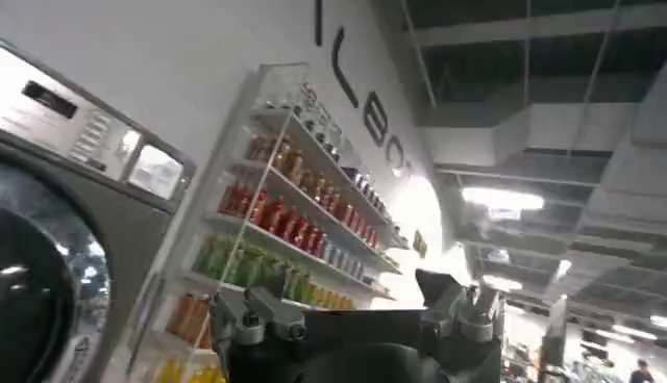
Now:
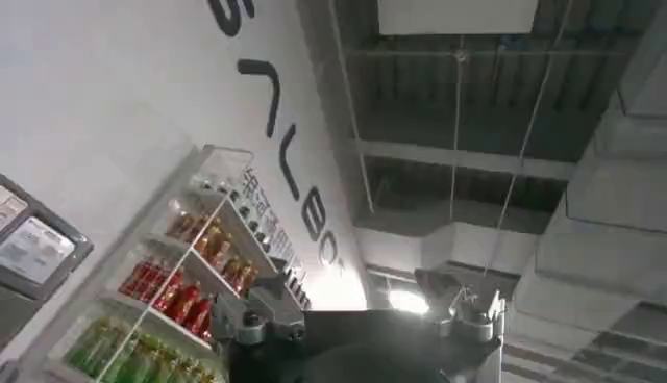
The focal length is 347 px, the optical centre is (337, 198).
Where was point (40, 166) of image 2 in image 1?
[128, 111]
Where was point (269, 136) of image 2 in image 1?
[319, 44]
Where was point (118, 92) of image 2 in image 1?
[170, 26]
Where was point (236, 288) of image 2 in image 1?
[315, 199]
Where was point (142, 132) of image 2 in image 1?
[201, 64]
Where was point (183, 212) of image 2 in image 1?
[254, 135]
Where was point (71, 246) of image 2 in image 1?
[180, 166]
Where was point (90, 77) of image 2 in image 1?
[143, 17]
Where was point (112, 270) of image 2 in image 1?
[208, 194]
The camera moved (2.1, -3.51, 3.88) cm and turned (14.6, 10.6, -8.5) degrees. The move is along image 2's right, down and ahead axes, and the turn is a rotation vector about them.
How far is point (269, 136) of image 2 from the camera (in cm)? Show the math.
In image 1: (319, 44)
Lens distortion: small
Without the rotation = (319, 44) rotated by (-14.6, -10.6, 8.5) degrees = (273, 133)
Shift in x = 273 - 269 = 4 px, too small to triangulate
Depth ~ 279.0 cm
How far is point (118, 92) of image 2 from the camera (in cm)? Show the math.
In image 1: (170, 26)
Lens distortion: small
Without the rotation = (170, 26) rotated by (-14.6, -10.6, 8.5) degrees = (127, 88)
Shift in x = 127 - 118 = 9 px, too small to triangulate
Depth ~ 156.0 cm
